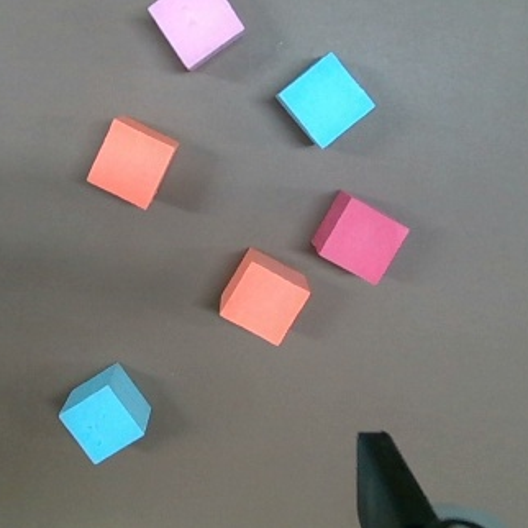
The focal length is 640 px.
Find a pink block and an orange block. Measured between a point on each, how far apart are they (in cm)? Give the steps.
Pink block: at (361, 240), depth ≈ 55.9 cm
Orange block: at (266, 294), depth ≈ 57.4 cm
Offset across the image ≈ 9.6 cm
Depth offset = 57.4 - 55.9 = 1.5 cm
Distance = √(offset across the image² + depth offset²) = √(9.6² + 1.5²) = 9.7 cm
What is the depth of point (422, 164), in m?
0.606
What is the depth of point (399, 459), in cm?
13.1
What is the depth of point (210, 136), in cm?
61.2
